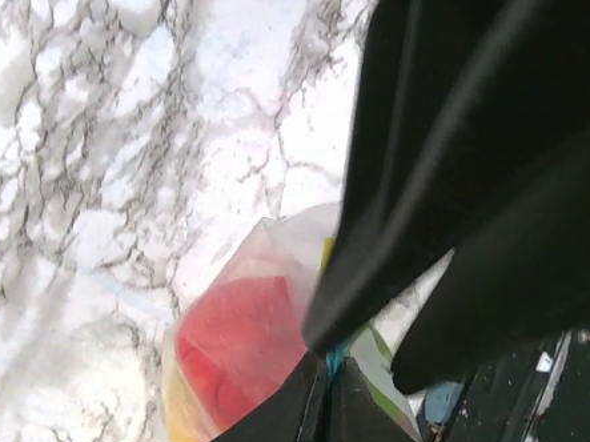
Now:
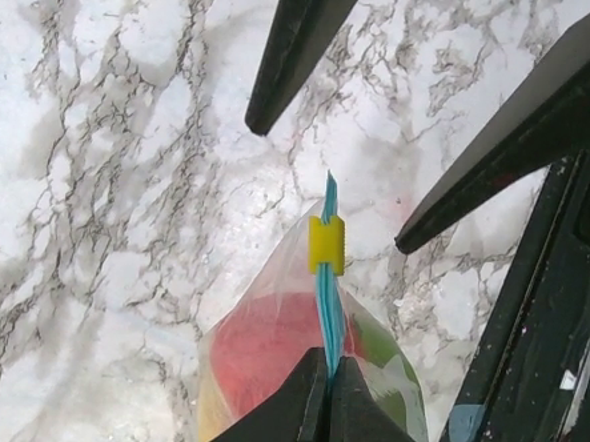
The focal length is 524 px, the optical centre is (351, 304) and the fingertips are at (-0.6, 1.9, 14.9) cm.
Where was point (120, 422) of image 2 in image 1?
[89, 388]
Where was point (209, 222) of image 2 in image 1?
[189, 184]
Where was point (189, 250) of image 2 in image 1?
[167, 212]
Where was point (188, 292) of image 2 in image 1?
[165, 255]
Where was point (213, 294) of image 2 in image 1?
[191, 260]
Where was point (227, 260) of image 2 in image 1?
[206, 224]
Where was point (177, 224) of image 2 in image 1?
[155, 184]
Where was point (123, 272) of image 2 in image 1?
[96, 231]
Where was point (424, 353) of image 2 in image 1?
[403, 327]
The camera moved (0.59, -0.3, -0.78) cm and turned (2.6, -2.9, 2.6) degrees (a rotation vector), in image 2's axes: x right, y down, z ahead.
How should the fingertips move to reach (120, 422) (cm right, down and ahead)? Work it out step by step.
In image 1: (89, 388)
Lens distortion: small
With the camera's turn undone = (89, 388) rotated by (-2.6, 2.9, -2.6) degrees = (124, 421)
Parallax in x = 124 − 120 = 4 px, too small to triangulate
Depth by eye ≈ 34.8 cm
Right of the camera ≈ -15.5 cm
Down from the camera ≈ 7.9 cm
Offset = (right, down, depth) − fingertips = (-15.5, 7.9, 34.8) − (-0.6, 1.9, 14.9) = (-14.9, 6.0, 19.9) cm
If I closed now, would that point be between the fingertips? no
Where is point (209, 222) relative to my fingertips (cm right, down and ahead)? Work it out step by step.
In image 1: (189, 184)
Lens distortion: small
With the camera's turn undone = (189, 184) rotated by (-2.6, 2.9, -2.6) degrees = (214, 217)
Parallax in x = 214 − 209 = 5 px, too small to triangulate
Depth by eye ≈ 38.1 cm
Right of the camera = (x − centre x) × depth ÷ focal length = (209 − 351) × 38.1 ÷ 524 = -10.3 cm
Down from the camera = (y − centre y) × depth ÷ focal length = (222 − 304) × 38.1 ÷ 524 = -6.0 cm
Offset = (right, down, depth) − fingertips = (-10.3, -6.0, 38.1) − (-0.6, 1.9, 14.9) = (-9.7, -7.9, 23.2) cm
If I closed now, would that point be between the fingertips? no
